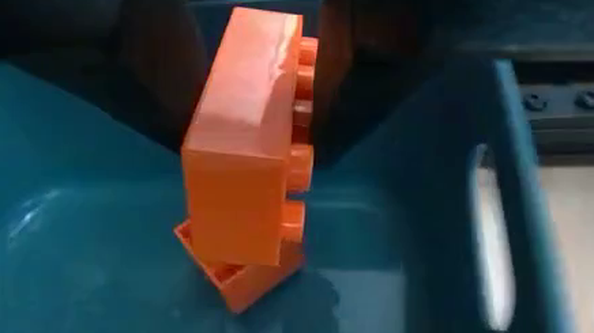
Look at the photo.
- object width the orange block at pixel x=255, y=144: 2.0 centimetres
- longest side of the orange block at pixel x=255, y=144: 6.1 centimetres
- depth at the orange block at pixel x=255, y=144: 8.2 centimetres
